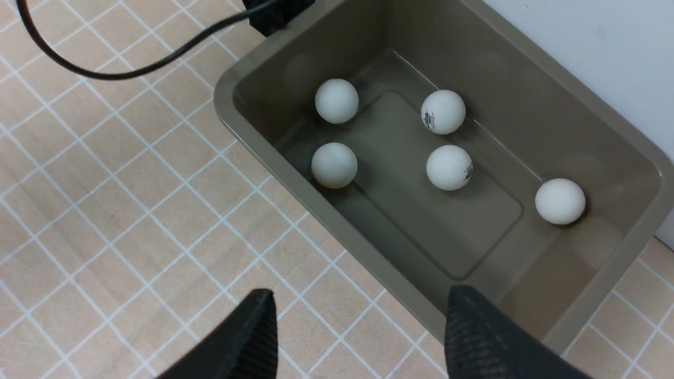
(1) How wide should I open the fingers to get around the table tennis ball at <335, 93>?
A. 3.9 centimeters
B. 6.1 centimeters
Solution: A. 3.9 centimeters
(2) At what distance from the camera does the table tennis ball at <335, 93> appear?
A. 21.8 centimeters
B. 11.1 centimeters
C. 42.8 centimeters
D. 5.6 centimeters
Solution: C. 42.8 centimeters
